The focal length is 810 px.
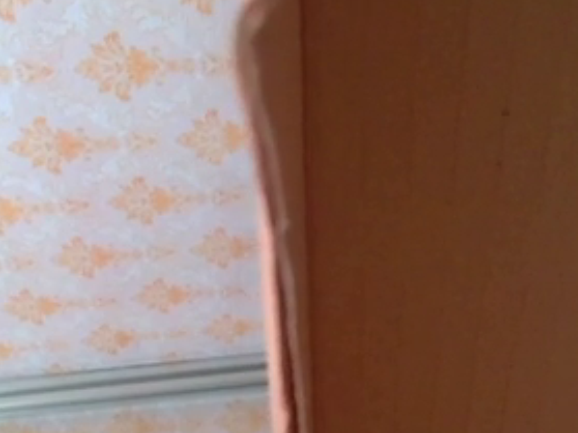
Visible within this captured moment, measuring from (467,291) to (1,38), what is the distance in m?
0.515

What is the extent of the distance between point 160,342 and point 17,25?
0.416 metres

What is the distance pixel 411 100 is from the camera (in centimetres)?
7.9

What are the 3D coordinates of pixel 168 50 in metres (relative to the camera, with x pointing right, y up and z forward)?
(-0.081, 0.111, 0.567)

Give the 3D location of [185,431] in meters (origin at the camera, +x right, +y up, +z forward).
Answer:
(-0.114, -0.237, 0.876)

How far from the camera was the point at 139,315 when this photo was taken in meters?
0.819

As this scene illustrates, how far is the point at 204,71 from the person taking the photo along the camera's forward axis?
0.584 m

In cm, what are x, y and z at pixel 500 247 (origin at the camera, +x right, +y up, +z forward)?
(2.3, -0.3, 8.6)

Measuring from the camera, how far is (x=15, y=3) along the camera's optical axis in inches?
20.74

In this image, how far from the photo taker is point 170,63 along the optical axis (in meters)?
0.575

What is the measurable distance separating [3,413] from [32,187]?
1.116 feet

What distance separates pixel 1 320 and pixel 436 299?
0.770 meters

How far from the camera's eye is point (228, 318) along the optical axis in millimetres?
840

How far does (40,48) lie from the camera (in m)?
0.555

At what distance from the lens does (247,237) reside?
73.4 cm

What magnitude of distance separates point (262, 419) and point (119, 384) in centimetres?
16.3

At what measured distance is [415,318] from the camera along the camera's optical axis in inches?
3.54

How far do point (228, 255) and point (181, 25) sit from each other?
10.22 inches
